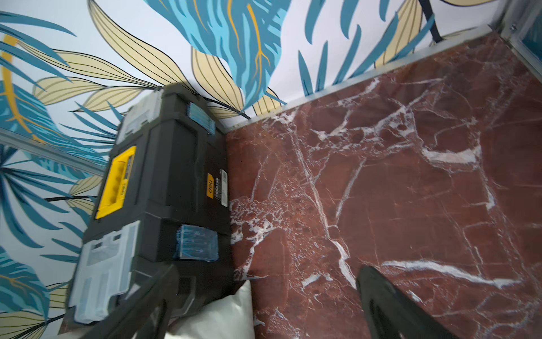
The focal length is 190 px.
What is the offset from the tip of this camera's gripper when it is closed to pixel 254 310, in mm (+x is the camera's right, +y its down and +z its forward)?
(-21, 180, 231)

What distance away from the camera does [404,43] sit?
1.251 feet

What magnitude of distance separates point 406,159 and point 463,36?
0.256 meters

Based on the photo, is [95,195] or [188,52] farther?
[95,195]

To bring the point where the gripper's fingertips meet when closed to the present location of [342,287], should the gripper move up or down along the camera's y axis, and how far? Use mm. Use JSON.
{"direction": "down", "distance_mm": 117}

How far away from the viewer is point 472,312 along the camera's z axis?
219mm

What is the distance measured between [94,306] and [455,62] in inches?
25.67

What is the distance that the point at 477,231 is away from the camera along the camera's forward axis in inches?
9.52

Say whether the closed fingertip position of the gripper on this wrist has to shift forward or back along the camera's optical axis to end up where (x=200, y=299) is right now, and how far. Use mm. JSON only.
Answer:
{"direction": "forward", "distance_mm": 174}

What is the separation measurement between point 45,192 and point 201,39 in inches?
28.99

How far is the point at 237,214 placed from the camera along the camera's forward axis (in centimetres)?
41.9

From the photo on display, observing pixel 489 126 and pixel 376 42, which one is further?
pixel 376 42

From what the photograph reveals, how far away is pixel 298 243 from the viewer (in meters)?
0.336

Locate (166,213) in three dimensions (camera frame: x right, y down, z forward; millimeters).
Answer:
(-144, 63, 274)

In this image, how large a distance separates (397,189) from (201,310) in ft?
1.129

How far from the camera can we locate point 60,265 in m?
0.630

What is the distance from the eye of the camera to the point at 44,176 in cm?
63.8

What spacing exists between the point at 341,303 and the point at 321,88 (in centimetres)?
41.4

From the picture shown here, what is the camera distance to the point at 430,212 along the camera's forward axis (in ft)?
0.885

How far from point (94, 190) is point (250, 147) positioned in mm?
715

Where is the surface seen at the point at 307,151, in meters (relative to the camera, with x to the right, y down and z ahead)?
(0.087, -0.030, 0.400)

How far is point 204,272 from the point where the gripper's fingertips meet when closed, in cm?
23.4

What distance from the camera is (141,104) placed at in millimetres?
428

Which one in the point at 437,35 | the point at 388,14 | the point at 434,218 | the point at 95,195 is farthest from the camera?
the point at 95,195

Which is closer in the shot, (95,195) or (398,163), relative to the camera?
(398,163)

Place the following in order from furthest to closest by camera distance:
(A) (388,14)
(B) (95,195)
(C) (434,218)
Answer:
(B) (95,195) → (A) (388,14) → (C) (434,218)

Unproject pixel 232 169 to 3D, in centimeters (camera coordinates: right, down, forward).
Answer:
(-8.5, 0.6, 47.9)
